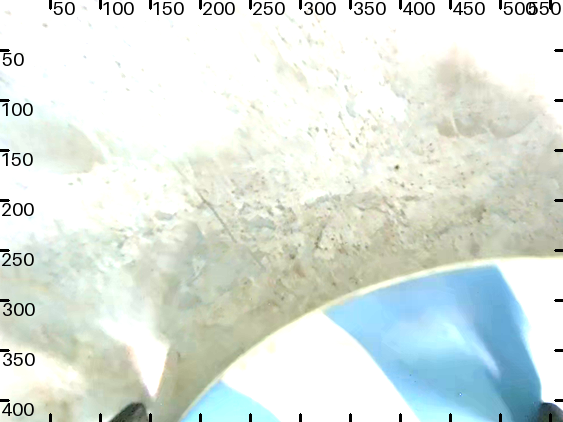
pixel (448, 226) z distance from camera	0.132 metres.
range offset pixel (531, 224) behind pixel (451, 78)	0.026 metres.
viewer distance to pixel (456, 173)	0.129 metres.
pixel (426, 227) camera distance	0.129 metres.
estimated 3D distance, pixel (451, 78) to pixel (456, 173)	0.030 metres.
